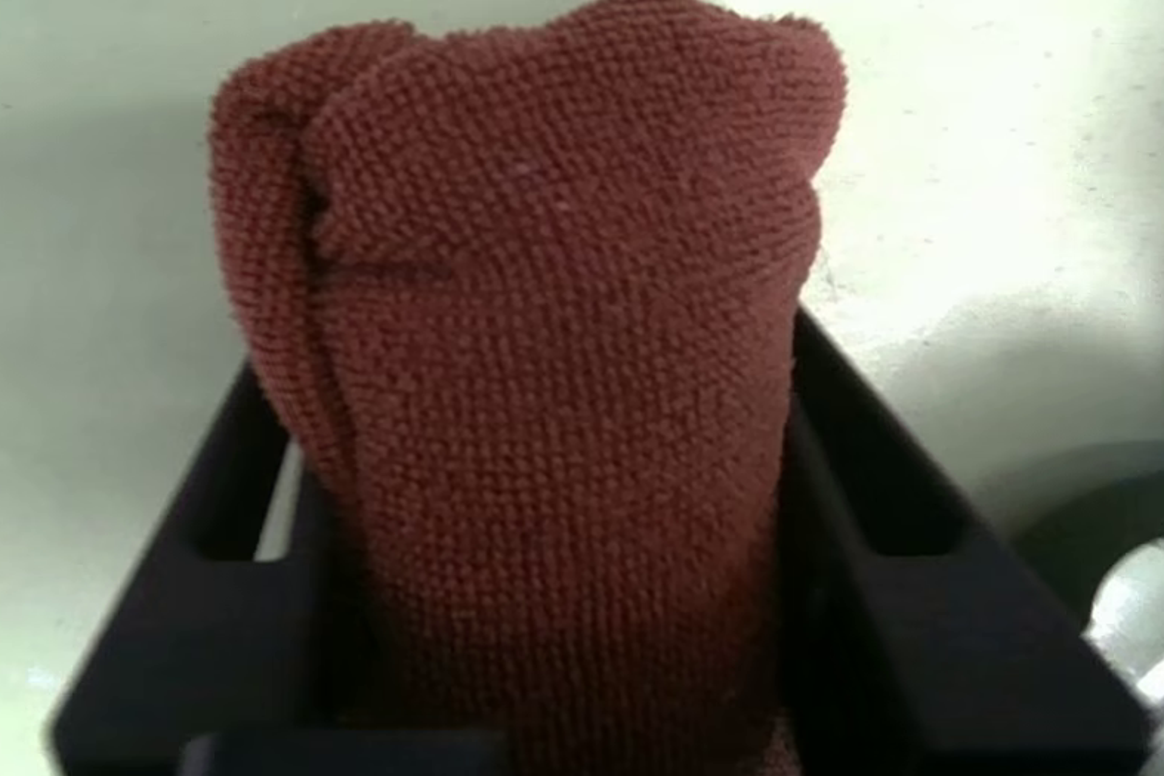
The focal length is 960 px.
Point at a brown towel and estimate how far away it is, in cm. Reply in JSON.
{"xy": [542, 278], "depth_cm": 8.3}
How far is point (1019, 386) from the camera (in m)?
0.15
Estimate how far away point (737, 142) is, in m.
0.09
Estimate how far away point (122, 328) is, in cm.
14.9
